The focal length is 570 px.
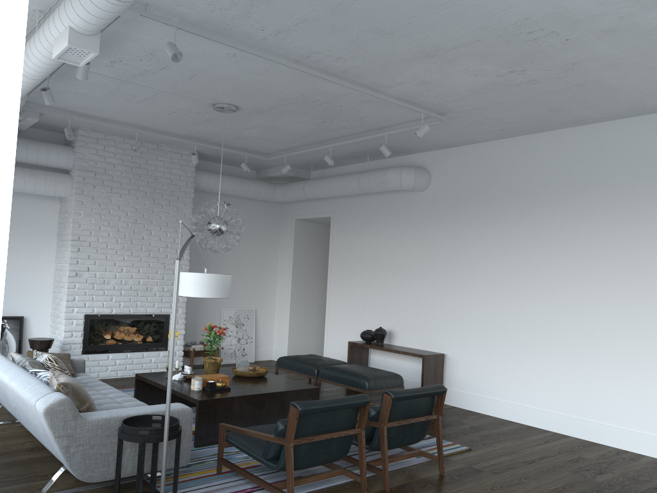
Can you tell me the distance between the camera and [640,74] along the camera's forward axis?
177 inches

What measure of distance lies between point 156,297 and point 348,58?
479 centimetres

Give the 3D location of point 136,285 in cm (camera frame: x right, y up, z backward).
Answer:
(-261, -54, -773)

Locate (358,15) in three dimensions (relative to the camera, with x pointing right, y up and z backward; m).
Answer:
(0.20, 1.53, -3.76)

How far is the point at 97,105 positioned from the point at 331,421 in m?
4.45

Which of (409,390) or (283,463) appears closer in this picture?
(283,463)

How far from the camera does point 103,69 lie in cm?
506

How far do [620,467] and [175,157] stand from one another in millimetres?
6515

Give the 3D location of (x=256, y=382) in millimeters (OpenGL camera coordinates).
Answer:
(-710, -1353, -5645)

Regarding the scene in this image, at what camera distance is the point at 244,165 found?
8.02 metres

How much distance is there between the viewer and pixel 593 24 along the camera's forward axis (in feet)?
12.1

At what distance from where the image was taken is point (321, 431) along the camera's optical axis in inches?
148

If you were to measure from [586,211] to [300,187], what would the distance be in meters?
4.38

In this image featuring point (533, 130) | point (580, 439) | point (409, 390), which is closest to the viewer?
point (409, 390)

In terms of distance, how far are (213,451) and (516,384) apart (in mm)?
3471

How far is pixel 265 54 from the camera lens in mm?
4363

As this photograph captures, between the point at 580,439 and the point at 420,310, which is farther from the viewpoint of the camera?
the point at 420,310

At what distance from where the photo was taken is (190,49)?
4.49 metres

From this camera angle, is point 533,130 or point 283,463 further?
point 533,130

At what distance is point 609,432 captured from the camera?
5.54 metres

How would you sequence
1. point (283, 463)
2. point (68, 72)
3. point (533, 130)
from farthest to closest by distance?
point (533, 130)
point (68, 72)
point (283, 463)

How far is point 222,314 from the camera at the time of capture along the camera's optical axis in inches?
362

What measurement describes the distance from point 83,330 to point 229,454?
142 inches
